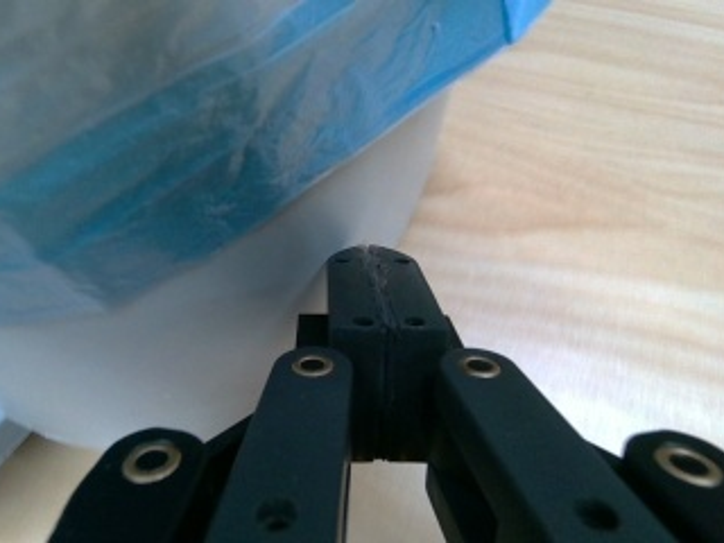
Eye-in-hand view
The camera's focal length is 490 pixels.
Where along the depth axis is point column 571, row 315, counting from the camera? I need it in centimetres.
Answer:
16.0 centimetres.
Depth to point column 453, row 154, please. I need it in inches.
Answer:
7.8 inches.
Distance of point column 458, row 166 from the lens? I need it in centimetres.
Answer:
19.5 centimetres.
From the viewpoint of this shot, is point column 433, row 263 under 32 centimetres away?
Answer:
Yes.
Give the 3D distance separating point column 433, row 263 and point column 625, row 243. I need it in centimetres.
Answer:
6.9 centimetres.
